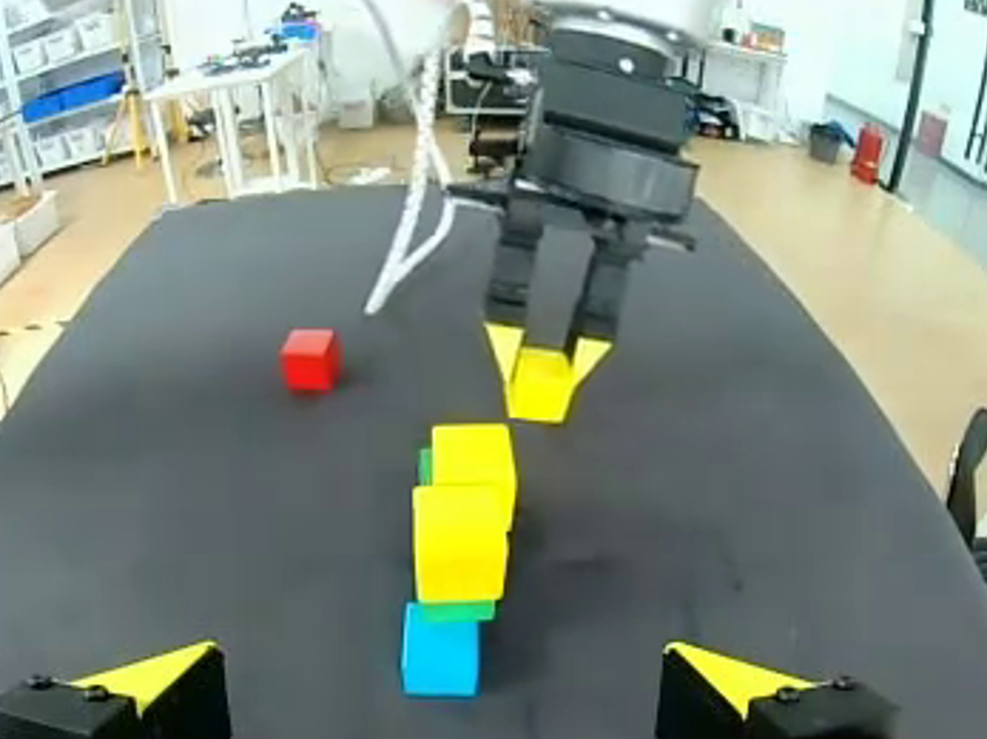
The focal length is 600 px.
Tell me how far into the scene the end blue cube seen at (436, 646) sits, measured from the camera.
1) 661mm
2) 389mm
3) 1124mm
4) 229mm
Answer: 4)
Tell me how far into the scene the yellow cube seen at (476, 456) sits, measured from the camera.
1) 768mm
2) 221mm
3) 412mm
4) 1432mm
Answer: 2)
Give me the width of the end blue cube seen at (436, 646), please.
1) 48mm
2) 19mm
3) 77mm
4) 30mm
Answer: 4)
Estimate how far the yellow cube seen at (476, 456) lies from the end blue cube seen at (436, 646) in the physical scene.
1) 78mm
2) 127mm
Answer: 1)
